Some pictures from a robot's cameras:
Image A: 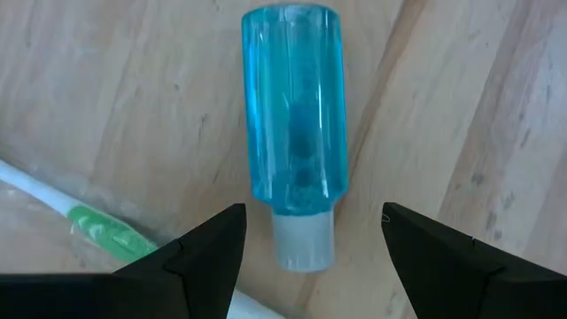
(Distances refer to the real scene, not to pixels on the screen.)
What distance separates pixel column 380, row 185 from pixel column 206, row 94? 7.9 cm
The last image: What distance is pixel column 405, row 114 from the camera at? 11.9 cm
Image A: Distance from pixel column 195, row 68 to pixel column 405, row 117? 8.7 cm
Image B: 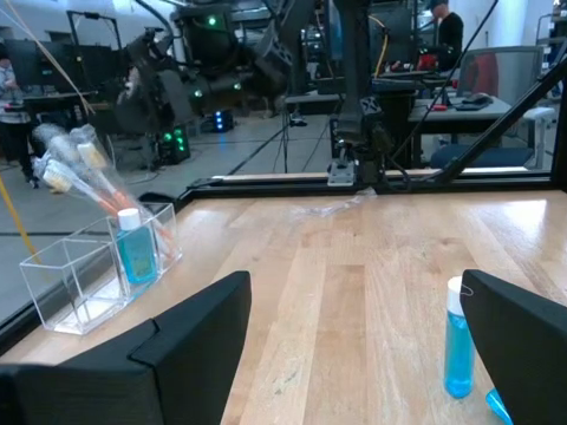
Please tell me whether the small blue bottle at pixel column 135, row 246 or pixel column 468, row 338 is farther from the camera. the small blue bottle at pixel column 135, row 246
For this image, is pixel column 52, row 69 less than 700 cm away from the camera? yes
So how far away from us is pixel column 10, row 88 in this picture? 375.0 cm
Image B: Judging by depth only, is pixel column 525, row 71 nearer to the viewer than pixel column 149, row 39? no
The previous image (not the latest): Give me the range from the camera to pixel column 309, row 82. 9.2 cm
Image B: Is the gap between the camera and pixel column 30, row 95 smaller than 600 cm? yes
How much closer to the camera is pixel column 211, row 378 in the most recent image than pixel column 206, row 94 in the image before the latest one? 3.0 cm
